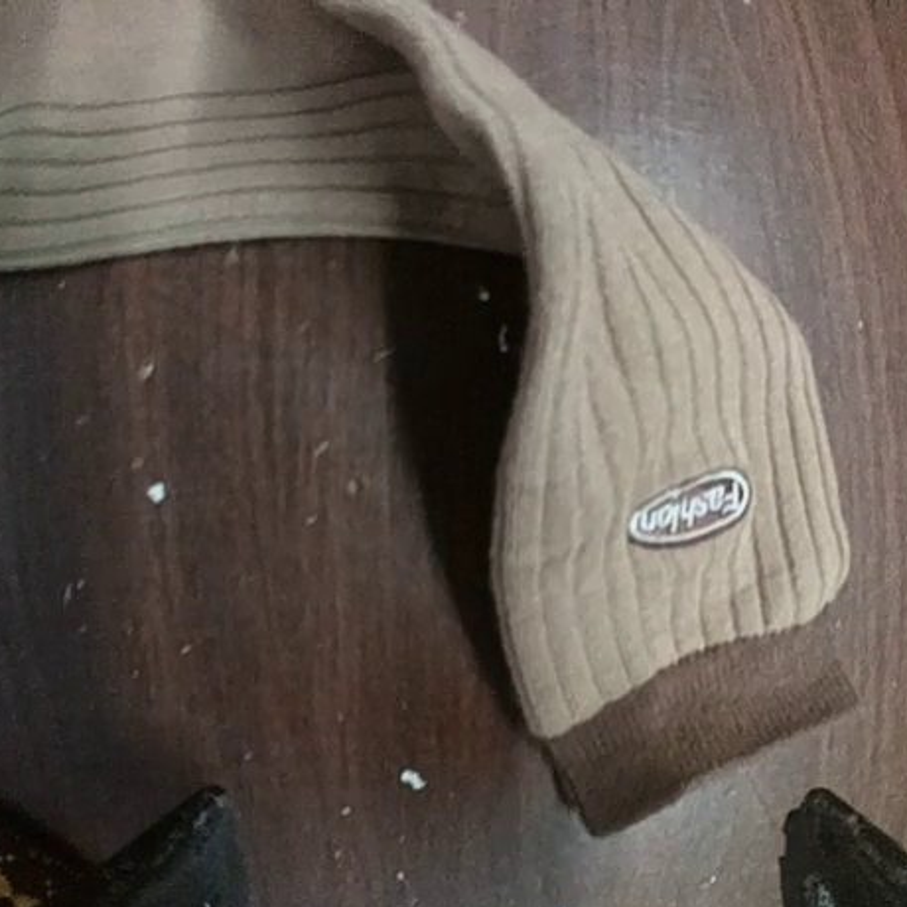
Would shoving the brown cuff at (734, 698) rightward bring it closer to the middle of the picture?
=> no
If a hook dragged the tan ribbed sock at (46, 133) horizontally until it lined up with the picture's centre, would it move right or left?
=> right
If someone accidentally deleted half the image and the tan ribbed sock at (46, 133) vanished, which half went, left or right?
=> left
Which answer, right or left, is the true side of the gripper where the brown cuff sits in the camera view?
=> right
